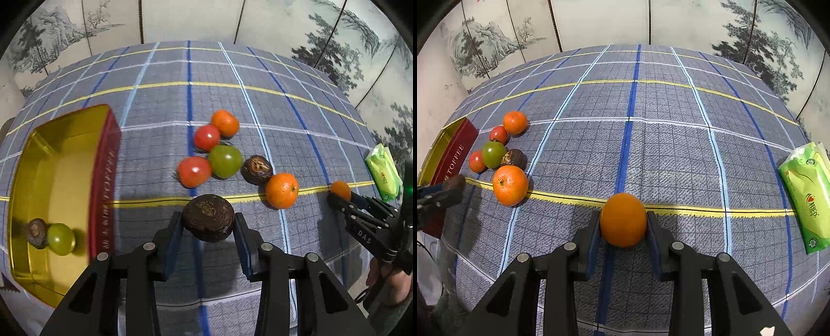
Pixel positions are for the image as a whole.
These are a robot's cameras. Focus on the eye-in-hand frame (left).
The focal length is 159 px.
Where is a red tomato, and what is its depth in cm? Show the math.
Position in the image: (194, 171)
Edges: (179, 178), (209, 163)
Size in the image = √((209 − 179)² + (178 − 163)²) = 34 px
Real size ≈ 3.4 cm
Depth = focal length × real size ÷ size in the image = 159 × 3.4 ÷ 34 = 15.9 cm
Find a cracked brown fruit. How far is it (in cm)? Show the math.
Position in the image: (258, 170)
Edges: (248, 182), (266, 158)
Size in the image = √((266 − 248)² + (182 − 158)²) = 30 px
Real size ≈ 3.5 cm
Depth = focal length × real size ÷ size in the image = 159 × 3.5 ÷ 30 = 18.6 cm
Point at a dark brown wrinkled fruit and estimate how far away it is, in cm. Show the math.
Position in the image: (208, 218)
Edges: (191, 200), (229, 235)
Size in the image = √((229 − 191)² + (235 − 200)²) = 52 px
Real size ≈ 3.8 cm
Depth = focal length × real size ÷ size in the image = 159 × 3.8 ÷ 52 = 11.6 cm
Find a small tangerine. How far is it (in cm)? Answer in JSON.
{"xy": [225, 122], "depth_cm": 18.2}
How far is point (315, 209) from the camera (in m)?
0.178
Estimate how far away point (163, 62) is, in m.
0.299
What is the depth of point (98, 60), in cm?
31.2
